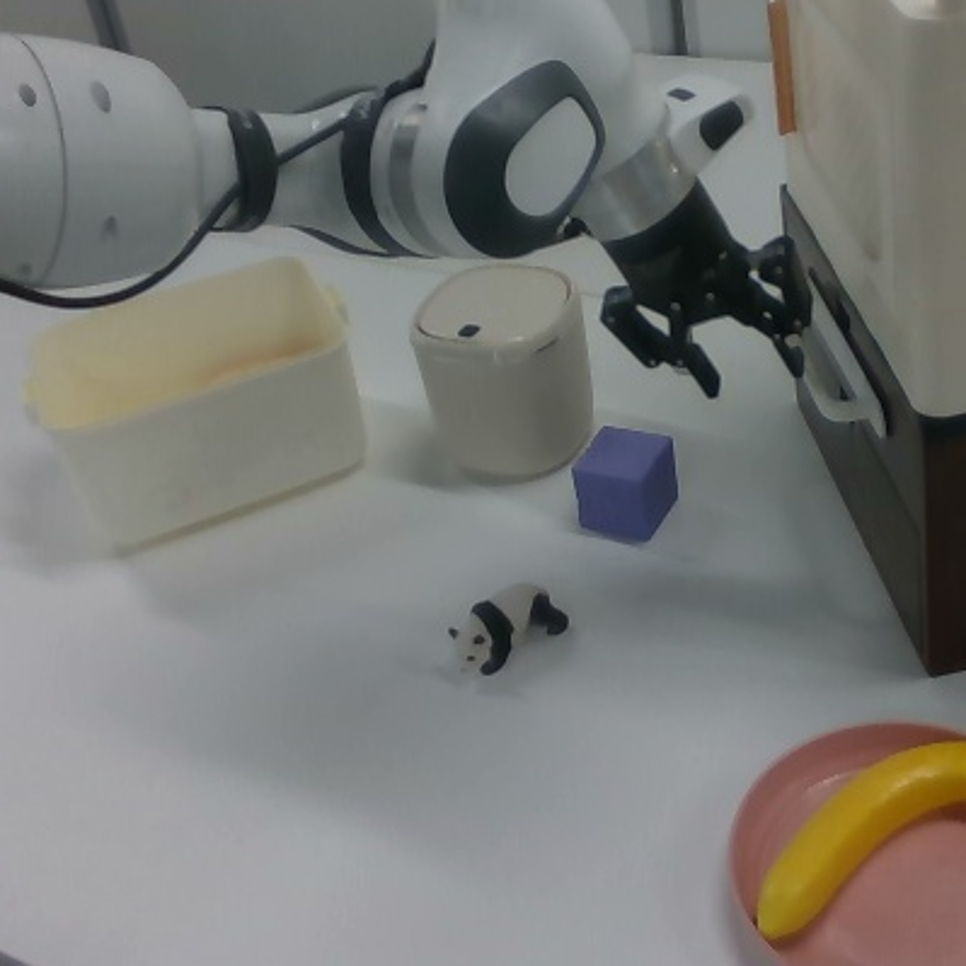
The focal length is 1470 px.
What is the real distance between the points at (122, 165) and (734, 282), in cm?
43.5
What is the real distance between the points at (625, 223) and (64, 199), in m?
0.362
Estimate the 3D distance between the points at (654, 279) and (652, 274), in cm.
0.4
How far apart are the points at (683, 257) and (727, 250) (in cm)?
3.6
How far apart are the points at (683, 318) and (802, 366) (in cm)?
9.4
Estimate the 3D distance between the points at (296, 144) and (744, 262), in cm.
28.9
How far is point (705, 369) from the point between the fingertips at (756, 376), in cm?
3.6
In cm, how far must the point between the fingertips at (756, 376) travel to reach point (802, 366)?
3.8
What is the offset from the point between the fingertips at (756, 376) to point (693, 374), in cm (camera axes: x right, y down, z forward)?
-4.4, -0.2, -0.9
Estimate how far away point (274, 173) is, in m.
0.806
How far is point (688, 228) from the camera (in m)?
0.897
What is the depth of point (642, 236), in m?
0.898
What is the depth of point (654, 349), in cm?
100.2
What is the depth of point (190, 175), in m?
0.640
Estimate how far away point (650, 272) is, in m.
0.911
